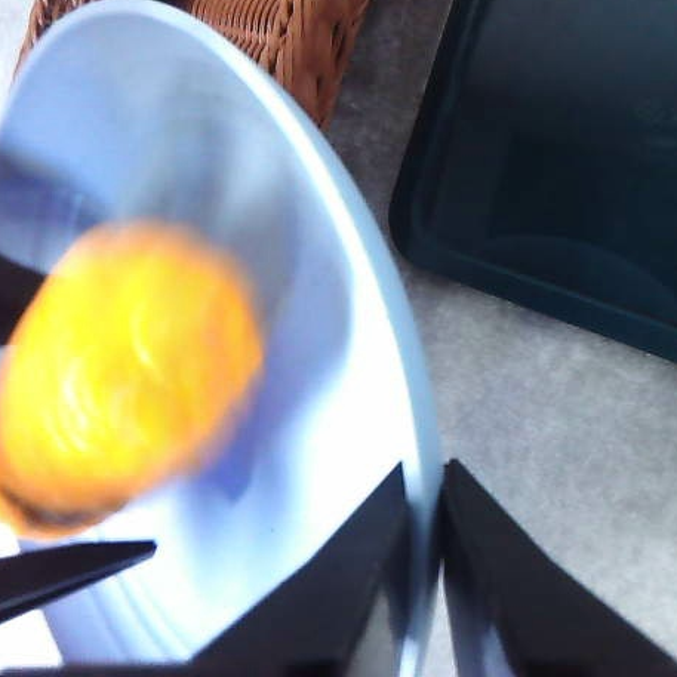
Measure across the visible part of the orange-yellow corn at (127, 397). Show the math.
Physical span: about 5.7 cm
Edge pixels: (15, 329), (212, 449)
Apparent span = sqrt((212 - 15)^2 + (449 - 329)^2) = 231 px
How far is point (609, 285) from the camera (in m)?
0.224
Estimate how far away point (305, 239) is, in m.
0.143
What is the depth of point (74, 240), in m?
0.198
